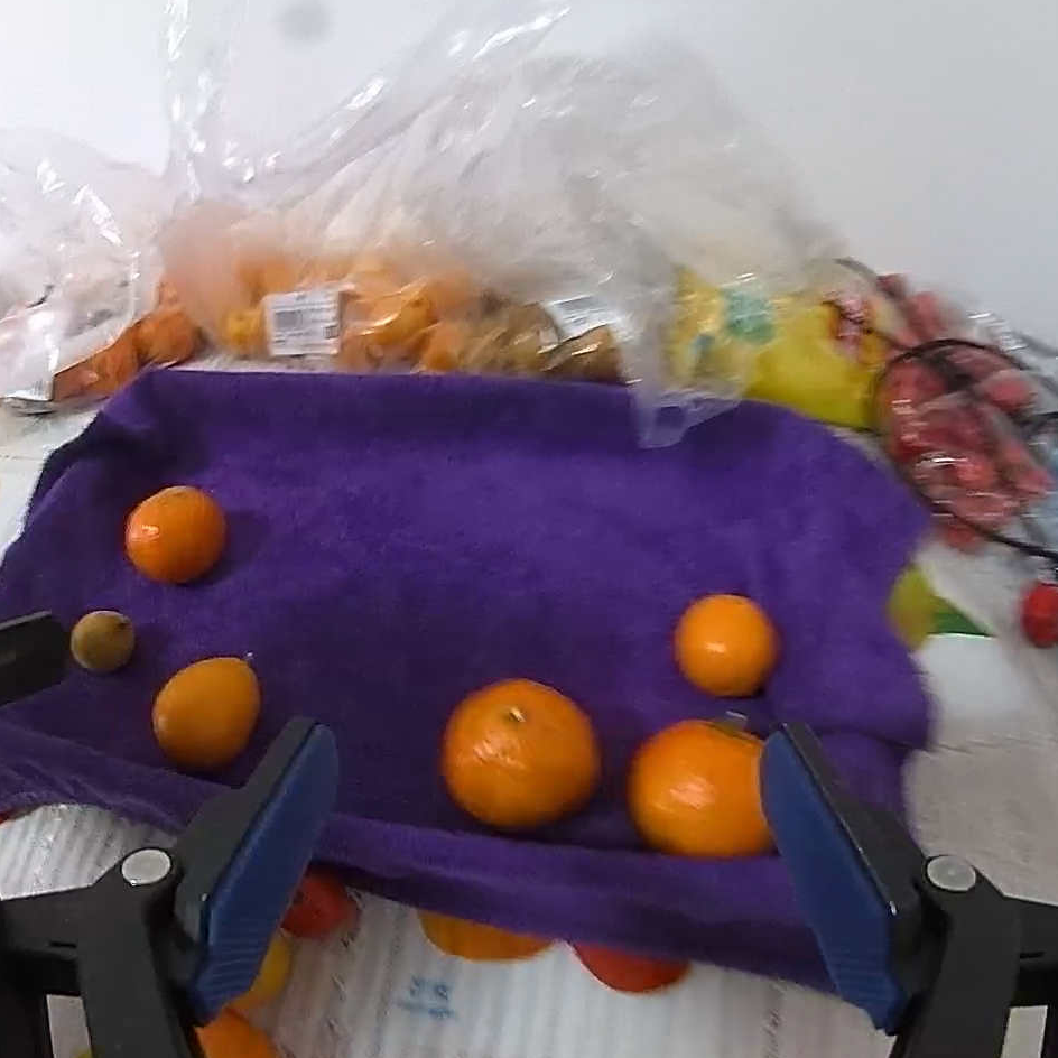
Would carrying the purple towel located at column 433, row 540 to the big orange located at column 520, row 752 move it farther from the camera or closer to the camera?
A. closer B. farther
A
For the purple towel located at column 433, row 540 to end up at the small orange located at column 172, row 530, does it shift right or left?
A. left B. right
A
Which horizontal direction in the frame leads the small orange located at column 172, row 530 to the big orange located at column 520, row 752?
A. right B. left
A
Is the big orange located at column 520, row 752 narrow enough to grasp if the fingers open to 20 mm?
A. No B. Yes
A
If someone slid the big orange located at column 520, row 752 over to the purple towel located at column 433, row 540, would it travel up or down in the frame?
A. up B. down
A
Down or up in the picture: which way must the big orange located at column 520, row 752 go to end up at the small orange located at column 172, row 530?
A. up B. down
A
